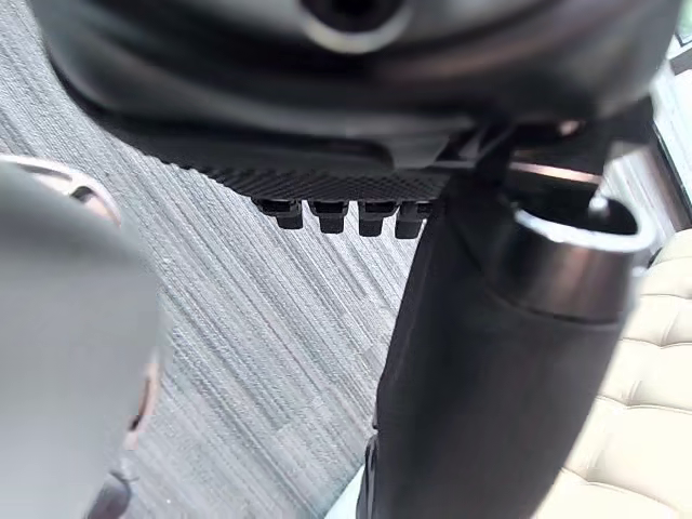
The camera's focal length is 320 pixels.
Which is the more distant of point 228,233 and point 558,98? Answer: point 228,233
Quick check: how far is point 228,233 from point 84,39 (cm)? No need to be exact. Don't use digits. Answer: fifty-six centimetres
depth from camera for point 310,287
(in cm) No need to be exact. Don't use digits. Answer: sixty-two centimetres
